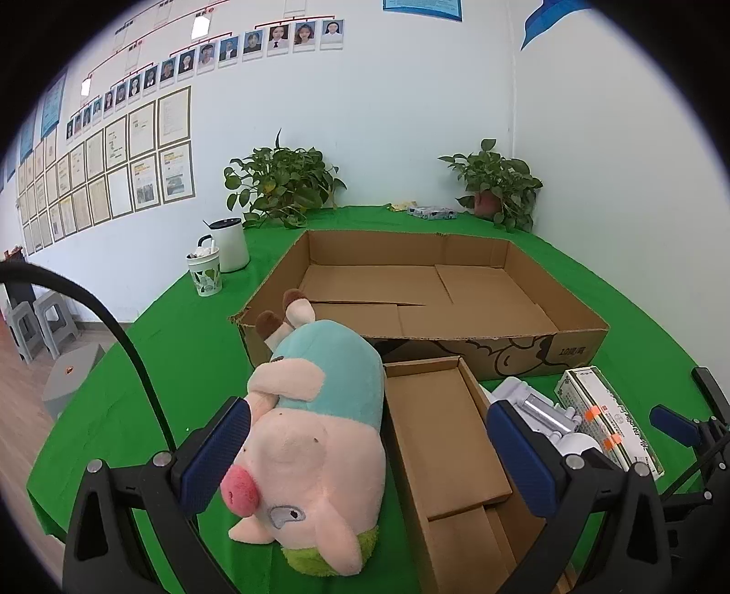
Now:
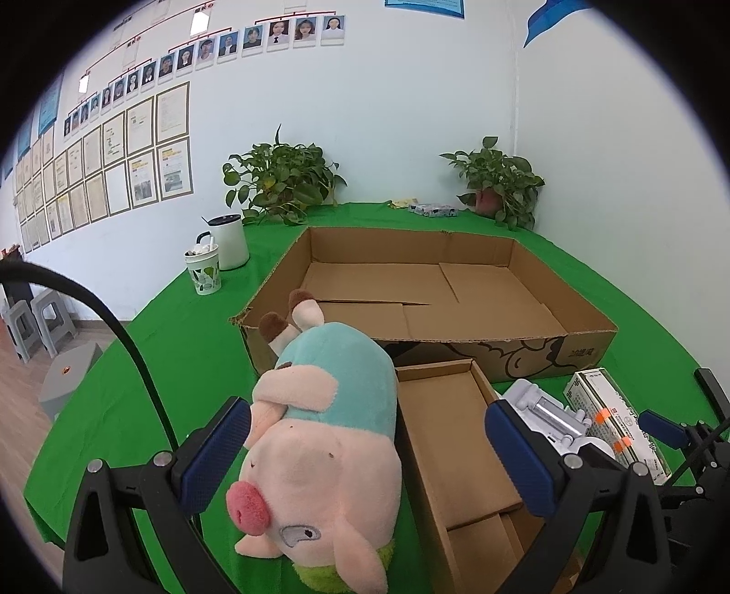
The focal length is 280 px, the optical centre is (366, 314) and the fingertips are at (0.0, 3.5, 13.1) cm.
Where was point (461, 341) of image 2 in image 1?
[450, 339]
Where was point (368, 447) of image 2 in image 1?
[352, 434]
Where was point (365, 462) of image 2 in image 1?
[349, 448]
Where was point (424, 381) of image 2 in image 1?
[412, 377]
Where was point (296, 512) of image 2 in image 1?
[282, 492]
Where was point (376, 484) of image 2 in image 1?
[359, 469]
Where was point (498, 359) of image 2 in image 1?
[487, 357]
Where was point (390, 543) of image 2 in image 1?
[373, 529]
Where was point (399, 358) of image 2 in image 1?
[388, 355]
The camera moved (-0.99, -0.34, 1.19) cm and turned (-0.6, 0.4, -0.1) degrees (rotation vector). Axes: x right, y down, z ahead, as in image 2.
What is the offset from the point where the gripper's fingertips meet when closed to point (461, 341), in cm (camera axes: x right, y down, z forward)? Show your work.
Same point in image 1: (450, 339)
Lens distortion: too large to triangulate
Depth ≈ 23.4 cm
Right of the camera ≈ 8.3 cm
Down from the camera ≈ 2.3 cm
From the fingertips = (right, down, depth) - fingertips = (8.3, 2.3, 23.4) - (0.0, 3.5, 13.1) = (8.3, -1.2, 10.3) cm
Between the fingers? no
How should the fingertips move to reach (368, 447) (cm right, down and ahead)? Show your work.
Same point in image 1: (352, 434)
Lens distortion: too large to triangulate
Depth ≈ 13.1 cm
Right of the camera ≈ 0.1 cm
Down from the camera ≈ 6.7 cm
From the fingertips = (right, down, depth) - fingertips = (0.1, 6.7, 13.1) - (0.0, 3.5, 13.1) = (0.1, 3.2, 0.0) cm
Between the fingers? no
